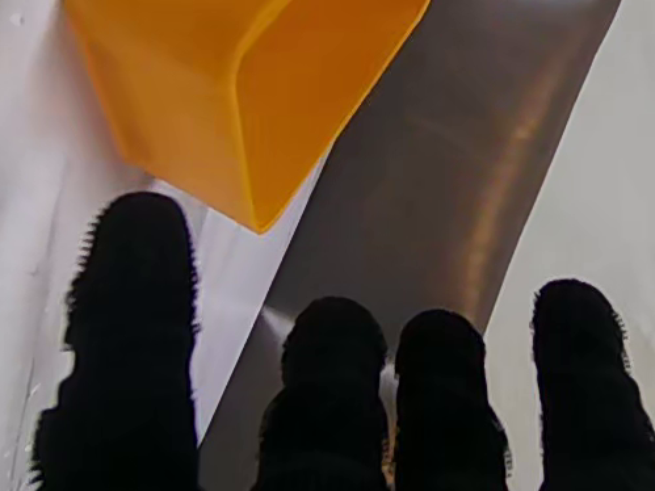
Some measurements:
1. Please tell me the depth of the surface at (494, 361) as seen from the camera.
I'd say 58.2 cm.
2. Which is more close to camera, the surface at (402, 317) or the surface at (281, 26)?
It looks like the surface at (281, 26) is nearer.
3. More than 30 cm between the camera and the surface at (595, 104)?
yep
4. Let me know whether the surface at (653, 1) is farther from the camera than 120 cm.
nope
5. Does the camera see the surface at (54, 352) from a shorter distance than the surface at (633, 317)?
yep
